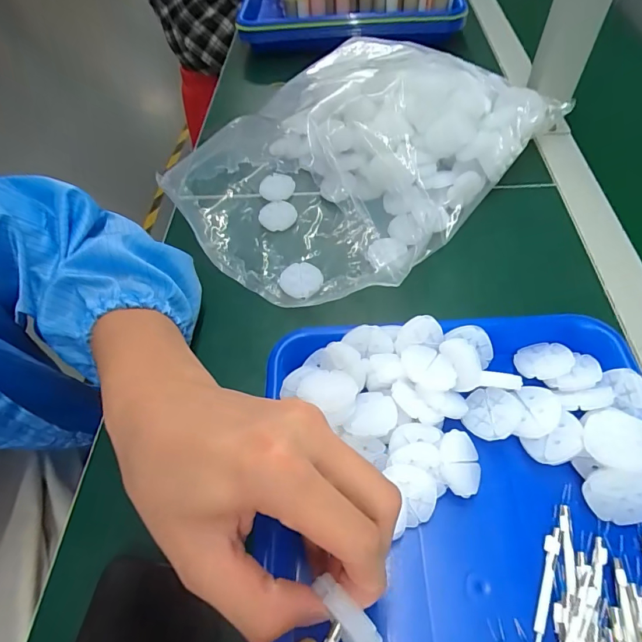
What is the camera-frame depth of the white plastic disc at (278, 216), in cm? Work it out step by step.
Edges: (258, 216), (297, 216)
Physical size across the view ≈ 4.0 cm
Size in pixels = 297 - 258 = 39 px
Focal length ≈ 420 px
Distance from the camera = focal length × physical size / size in pixels = 420 × 4.0 / 39 = 43.1 cm
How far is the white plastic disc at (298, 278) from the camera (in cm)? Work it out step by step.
Edges: (278, 280), (323, 280)
Physical size across the view ≈ 4.0 cm
Size in pixels = 323 - 278 = 45 px
Distance from the camera = focal length × physical size / size in pixels = 420 × 4.0 / 45 = 37.3 cm
